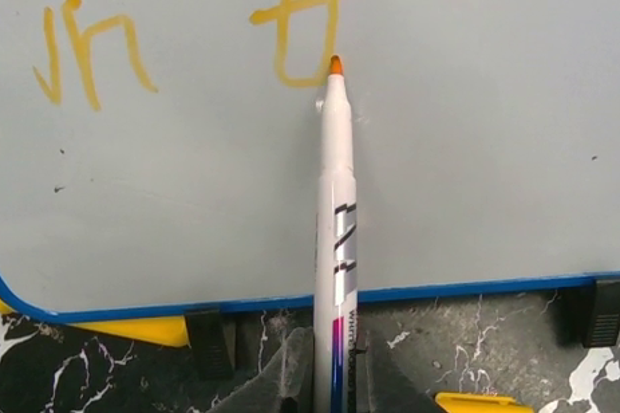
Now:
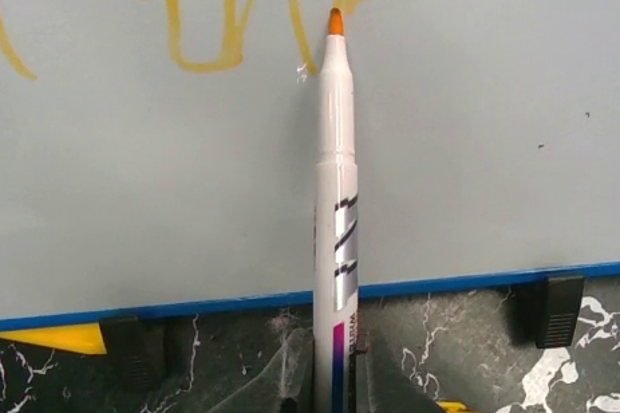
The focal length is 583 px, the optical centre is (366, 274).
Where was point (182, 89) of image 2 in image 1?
[282, 101]
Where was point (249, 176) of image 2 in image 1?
hidden
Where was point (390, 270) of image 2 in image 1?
[443, 272]
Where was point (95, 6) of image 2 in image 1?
[217, 29]
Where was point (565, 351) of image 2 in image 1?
[609, 351]
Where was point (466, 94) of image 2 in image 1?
[530, 107]
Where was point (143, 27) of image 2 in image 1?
[256, 47]
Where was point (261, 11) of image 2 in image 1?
[358, 34]
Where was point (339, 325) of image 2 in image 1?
moved
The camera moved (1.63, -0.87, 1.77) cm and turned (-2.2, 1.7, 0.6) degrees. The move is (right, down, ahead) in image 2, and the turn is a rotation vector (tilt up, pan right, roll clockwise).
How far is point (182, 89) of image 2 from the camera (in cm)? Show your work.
Match in image 1: (282, 101)
Lens distortion: small
Corrected for the turn = (282, 101) rotated by (2.2, -1.7, -0.6) degrees = (261, 76)
Disparity in x = 261 − 182 = 79 px
Pixels from centre = 261 − 366 = -105 px
Depth = (focal length × move right − pixels from centre × move ahead) / disparity = (583 × 1.63 − (-105) × 1.77) / 79 = (950.29 − (-185.85)) / 79 = 1136.14 / 79 = 14.4 cm
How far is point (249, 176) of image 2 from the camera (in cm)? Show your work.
Match in image 1: hidden, so can't triangulate
Estimated depth ≈ 16.4 cm
